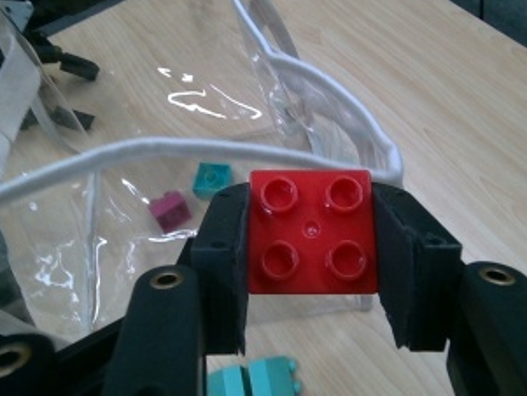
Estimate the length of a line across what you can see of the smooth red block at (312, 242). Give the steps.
True span ≈ 3.2 cm
Endpoints: (312, 172), (312, 293)
Apparent span = 293 - 172 = 121 px
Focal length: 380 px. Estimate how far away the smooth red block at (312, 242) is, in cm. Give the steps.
Depth = focal length * true span / apparent span = 380 * 3.2 / 121 = 10.0 cm
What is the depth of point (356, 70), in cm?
45.2
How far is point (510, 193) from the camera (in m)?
0.365
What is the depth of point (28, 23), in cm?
37.8
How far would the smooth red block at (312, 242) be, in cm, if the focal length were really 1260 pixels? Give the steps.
Depth = focal length * true span / apparent span = 1260 * 3.2 / 121 = 33.3 cm
